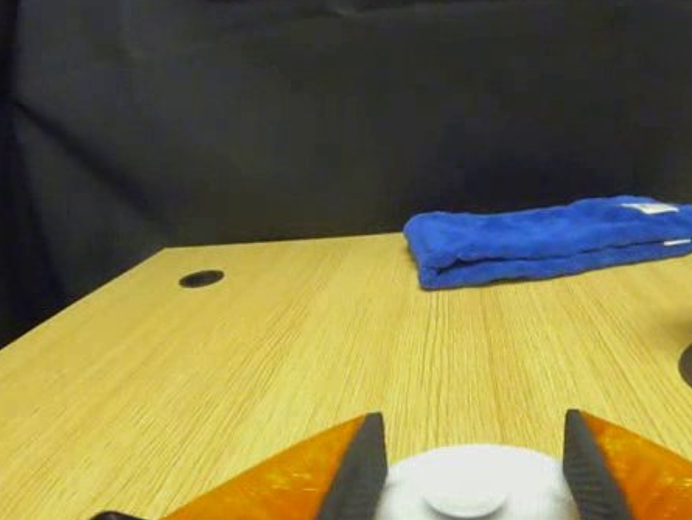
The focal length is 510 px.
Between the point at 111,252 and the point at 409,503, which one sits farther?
the point at 111,252

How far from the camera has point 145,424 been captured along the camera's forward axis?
322 mm

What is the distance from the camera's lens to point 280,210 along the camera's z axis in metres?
0.71

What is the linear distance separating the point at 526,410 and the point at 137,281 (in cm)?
55.2

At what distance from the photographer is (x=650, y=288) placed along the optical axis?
1.291 ft

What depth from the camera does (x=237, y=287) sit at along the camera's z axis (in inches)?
22.96

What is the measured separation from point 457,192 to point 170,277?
0.41 metres

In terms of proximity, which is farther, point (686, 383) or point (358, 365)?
point (358, 365)

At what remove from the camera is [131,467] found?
0.28 m

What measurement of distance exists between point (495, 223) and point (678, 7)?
0.38m

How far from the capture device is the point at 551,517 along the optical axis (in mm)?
119

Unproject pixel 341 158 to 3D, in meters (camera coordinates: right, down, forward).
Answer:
(-0.009, -0.152, 0.651)

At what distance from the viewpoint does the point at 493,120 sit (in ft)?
1.87

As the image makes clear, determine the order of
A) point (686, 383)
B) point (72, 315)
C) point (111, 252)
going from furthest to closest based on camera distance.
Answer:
point (111, 252) → point (72, 315) → point (686, 383)

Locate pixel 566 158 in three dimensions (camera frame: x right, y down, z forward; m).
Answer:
(0.272, -0.144, 0.562)

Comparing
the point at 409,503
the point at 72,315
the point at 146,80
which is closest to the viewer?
the point at 409,503

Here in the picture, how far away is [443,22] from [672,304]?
448 millimetres

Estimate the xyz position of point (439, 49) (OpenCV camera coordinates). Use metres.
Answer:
(0.104, -0.292, 0.550)

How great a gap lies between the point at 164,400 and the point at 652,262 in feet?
1.58

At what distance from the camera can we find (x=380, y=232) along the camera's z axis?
27.00 inches

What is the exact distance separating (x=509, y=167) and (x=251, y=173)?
360 mm

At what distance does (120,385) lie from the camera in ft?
1.25

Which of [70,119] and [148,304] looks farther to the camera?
[70,119]
